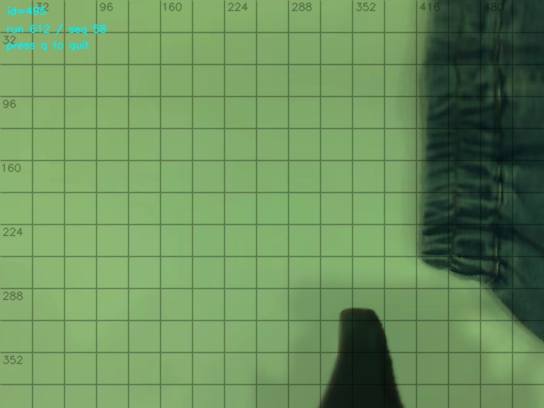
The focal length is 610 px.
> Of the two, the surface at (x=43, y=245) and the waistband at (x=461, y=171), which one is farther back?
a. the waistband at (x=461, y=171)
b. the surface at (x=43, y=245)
b
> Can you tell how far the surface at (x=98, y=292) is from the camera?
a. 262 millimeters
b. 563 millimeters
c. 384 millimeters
c
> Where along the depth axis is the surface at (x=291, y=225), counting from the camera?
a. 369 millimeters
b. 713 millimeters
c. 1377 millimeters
a
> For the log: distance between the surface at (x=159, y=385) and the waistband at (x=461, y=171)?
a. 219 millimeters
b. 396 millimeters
a
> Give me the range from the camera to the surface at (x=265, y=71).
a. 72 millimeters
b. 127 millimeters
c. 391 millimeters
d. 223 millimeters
c
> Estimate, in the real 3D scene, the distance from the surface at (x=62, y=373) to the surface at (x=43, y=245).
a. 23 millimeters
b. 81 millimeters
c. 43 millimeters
b
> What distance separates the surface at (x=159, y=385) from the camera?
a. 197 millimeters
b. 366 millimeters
b
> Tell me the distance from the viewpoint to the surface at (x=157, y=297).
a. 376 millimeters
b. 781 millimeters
a
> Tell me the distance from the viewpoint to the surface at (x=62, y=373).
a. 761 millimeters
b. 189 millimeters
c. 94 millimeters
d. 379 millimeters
d
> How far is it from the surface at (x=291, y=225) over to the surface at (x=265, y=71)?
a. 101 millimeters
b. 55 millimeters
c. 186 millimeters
a
